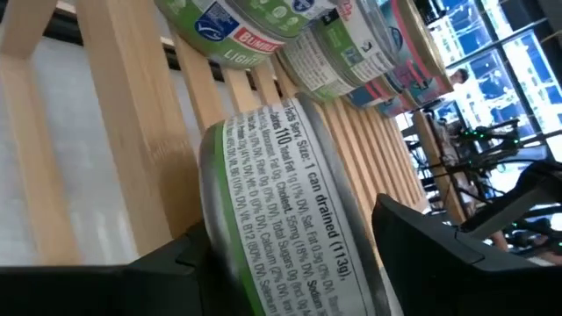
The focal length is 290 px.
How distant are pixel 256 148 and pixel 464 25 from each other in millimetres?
4384

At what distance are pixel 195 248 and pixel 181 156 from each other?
5.6 centimetres

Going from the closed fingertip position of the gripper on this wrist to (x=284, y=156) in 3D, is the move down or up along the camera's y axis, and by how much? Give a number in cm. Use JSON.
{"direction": "up", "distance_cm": 2.0}

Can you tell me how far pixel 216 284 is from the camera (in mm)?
70

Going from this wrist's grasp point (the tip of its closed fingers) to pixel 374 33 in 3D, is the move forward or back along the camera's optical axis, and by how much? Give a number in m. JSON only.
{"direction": "forward", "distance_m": 0.067}

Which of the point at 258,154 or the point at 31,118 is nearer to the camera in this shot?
the point at 258,154

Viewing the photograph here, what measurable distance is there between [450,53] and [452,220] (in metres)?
2.728

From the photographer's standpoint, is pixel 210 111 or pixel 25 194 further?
pixel 25 194

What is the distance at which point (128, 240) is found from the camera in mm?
248

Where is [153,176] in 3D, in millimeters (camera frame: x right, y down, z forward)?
(-48, 6, 104)

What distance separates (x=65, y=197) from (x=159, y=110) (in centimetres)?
17.1

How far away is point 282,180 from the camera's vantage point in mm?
71

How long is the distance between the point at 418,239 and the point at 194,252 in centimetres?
5.6

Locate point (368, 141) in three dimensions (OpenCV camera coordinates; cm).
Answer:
(9.1, -2.0, 30.4)

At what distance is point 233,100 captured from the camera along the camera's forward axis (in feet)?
0.503

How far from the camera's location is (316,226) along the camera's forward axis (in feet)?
0.221

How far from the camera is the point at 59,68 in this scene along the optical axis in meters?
0.251

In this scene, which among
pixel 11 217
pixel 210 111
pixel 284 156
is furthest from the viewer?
pixel 11 217

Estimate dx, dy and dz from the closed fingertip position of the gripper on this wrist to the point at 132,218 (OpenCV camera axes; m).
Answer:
(-0.071, 0.004, 0.004)

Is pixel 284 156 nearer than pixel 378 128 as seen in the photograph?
Yes

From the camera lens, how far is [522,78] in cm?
318.4

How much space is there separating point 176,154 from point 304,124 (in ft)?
0.195

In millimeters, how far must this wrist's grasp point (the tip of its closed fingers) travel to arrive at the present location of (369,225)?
140

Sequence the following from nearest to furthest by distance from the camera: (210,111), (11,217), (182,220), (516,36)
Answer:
(182,220), (210,111), (11,217), (516,36)

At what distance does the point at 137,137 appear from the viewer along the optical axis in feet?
0.348

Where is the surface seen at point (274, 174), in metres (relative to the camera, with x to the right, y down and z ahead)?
(-0.002, 0.003, 0.072)

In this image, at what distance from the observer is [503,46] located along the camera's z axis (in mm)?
3265
